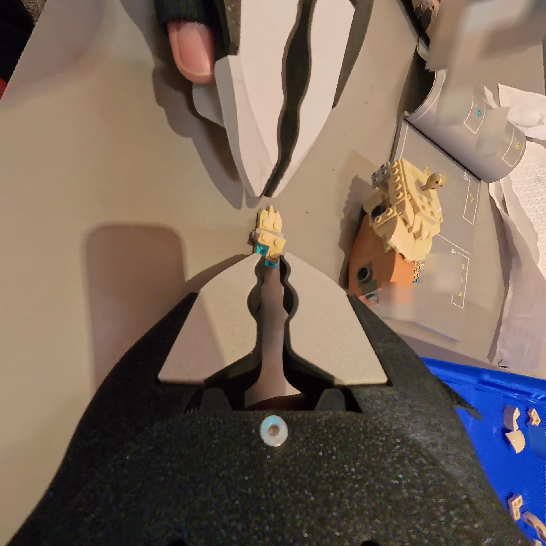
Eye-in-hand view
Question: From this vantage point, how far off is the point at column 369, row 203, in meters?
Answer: Approximately 0.189 meters.

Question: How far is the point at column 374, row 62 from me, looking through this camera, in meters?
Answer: 0.226 meters or so.

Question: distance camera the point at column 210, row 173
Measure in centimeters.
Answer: The depth is 15.2 centimeters.

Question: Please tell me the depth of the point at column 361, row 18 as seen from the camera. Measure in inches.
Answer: 4.5 inches from the camera.

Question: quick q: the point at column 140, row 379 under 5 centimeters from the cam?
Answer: no

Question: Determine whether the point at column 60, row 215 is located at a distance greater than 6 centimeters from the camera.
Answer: yes

